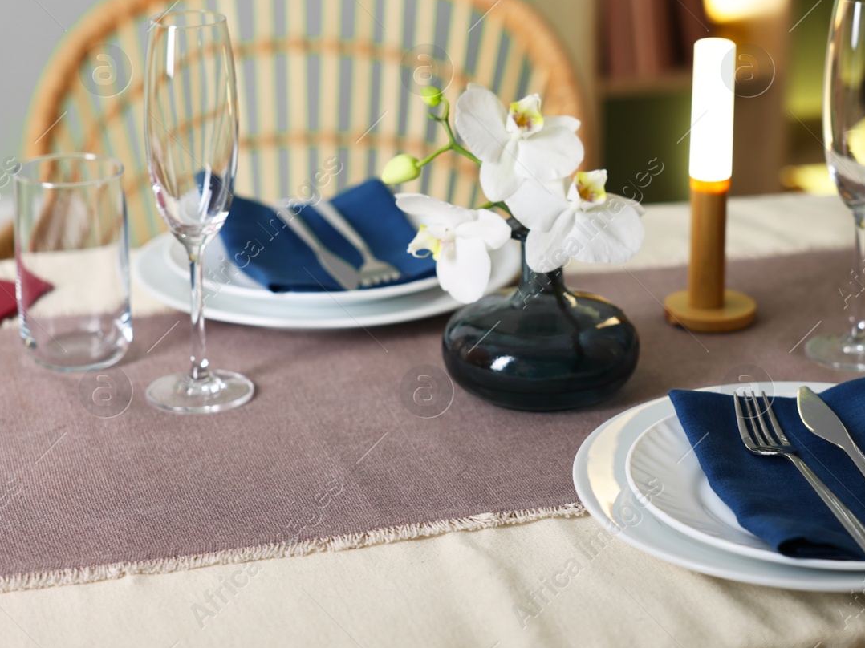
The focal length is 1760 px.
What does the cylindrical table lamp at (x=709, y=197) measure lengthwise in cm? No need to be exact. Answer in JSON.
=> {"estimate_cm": 21}
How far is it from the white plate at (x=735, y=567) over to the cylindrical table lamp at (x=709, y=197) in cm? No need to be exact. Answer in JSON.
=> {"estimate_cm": 38}
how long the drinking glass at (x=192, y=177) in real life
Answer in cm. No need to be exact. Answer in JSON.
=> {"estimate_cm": 24}
